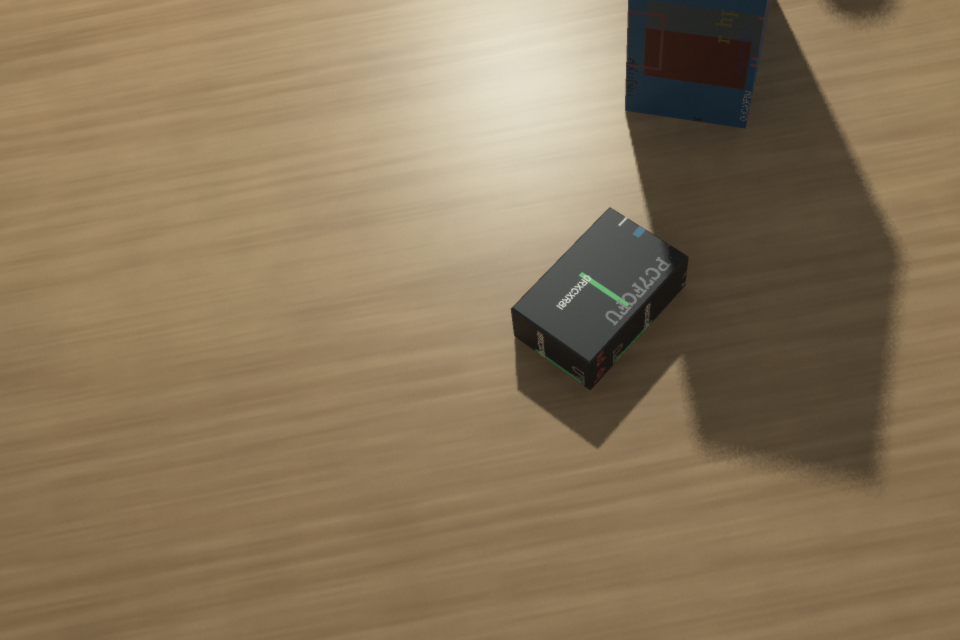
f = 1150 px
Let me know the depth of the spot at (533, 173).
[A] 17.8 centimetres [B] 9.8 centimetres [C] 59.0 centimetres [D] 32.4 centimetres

C

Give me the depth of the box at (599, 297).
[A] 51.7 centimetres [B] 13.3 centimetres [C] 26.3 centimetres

A

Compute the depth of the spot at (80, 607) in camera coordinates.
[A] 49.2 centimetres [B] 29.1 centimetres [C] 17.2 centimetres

A

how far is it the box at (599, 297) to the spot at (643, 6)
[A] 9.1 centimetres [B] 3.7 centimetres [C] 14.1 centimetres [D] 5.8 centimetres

C

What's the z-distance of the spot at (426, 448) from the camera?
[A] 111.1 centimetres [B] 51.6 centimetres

B

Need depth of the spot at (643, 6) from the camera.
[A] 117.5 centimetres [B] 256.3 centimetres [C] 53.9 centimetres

C

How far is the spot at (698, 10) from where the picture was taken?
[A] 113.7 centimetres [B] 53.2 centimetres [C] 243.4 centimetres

B

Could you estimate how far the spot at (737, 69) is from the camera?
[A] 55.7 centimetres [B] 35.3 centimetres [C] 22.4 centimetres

A

